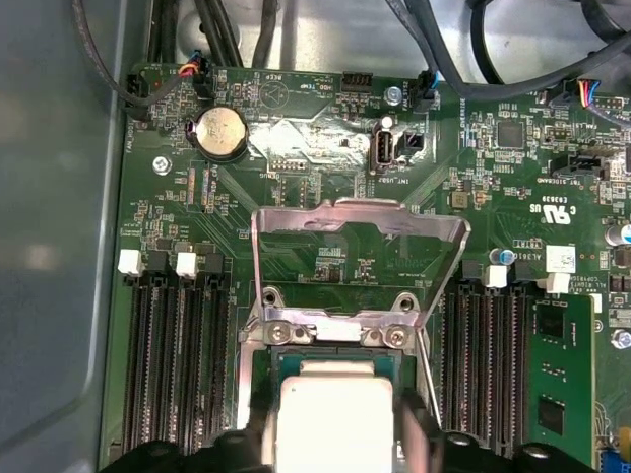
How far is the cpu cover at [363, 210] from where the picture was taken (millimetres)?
166 mm
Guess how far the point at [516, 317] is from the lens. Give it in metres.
0.162 m
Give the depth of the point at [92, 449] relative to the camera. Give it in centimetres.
15.1 cm
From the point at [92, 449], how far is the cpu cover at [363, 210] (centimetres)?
14.0 cm
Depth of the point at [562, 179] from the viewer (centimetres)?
17.3 cm
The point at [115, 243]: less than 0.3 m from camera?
Yes
